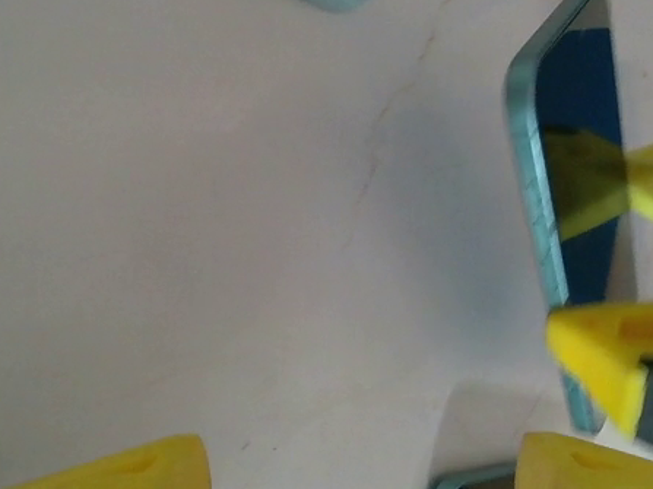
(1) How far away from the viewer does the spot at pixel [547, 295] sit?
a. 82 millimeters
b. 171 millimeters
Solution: b. 171 millimeters
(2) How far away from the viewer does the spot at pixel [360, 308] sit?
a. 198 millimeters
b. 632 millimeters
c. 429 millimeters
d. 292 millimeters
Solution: a. 198 millimeters
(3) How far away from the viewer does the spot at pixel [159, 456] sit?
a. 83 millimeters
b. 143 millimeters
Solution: a. 83 millimeters
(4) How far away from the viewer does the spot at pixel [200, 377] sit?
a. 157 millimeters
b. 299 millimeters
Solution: a. 157 millimeters
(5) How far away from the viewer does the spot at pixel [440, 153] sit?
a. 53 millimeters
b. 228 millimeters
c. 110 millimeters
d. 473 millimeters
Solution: b. 228 millimeters
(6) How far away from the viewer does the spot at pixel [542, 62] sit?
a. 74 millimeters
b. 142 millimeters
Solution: b. 142 millimeters
